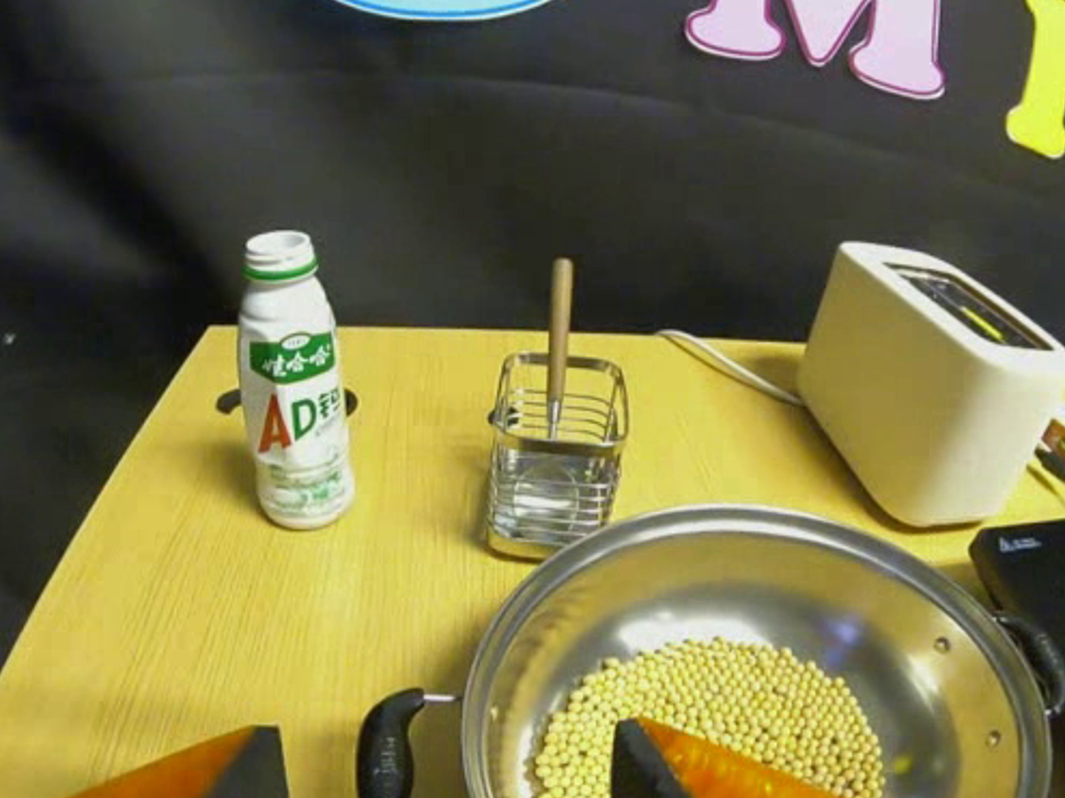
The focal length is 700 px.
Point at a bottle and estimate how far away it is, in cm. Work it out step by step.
Location: (293, 390)
Endpoints: (239, 388), (341, 373)
Apparent size = √((341 - 239)² + (388 - 373)²) = 103 px
Real size ≈ 5.6 cm
Distance = focal length × real size / apparent size = 700 × 5.6 / 103 = 38.1 cm
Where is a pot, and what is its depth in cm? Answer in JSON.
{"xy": [749, 713], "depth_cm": 29.3}
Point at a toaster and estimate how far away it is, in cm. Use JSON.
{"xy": [930, 377], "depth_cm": 39.4}
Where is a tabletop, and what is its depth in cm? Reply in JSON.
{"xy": [188, 603], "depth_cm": 35.8}
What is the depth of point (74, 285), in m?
0.62
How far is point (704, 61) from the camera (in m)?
0.59
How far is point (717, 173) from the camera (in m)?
0.67
